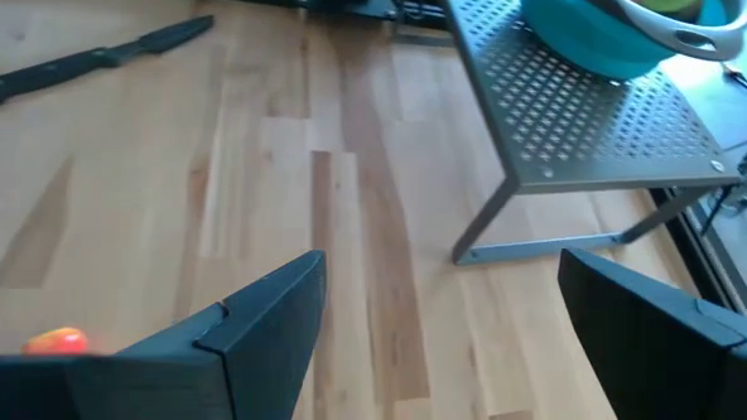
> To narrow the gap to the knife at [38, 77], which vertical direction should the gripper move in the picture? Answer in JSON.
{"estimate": "up"}
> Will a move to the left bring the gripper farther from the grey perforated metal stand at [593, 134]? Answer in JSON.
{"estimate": true}
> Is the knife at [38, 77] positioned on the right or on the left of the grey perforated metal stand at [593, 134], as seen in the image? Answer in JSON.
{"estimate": "left"}
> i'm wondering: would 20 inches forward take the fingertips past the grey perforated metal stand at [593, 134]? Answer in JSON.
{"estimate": true}
